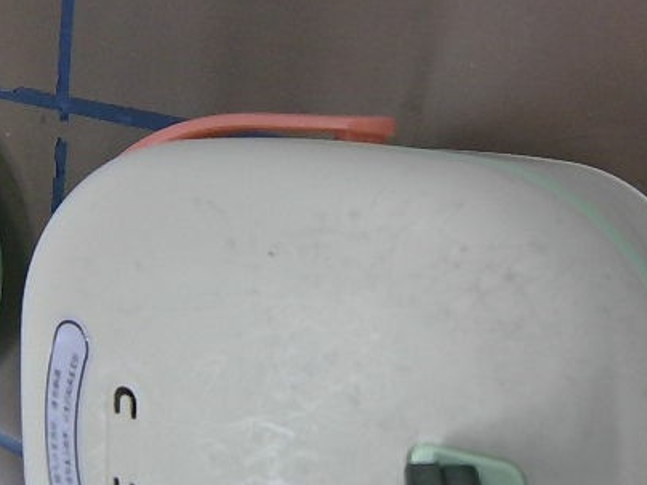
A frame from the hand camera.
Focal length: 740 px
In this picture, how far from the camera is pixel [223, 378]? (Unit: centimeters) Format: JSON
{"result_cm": 18.0}
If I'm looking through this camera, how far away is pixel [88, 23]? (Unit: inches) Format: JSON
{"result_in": 17.8}
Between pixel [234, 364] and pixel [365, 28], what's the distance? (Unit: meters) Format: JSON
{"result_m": 0.227}
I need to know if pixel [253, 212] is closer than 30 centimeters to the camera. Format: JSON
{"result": true}
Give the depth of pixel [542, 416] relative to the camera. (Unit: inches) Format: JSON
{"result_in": 5.8}
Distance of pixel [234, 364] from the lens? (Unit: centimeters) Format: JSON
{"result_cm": 17.8}
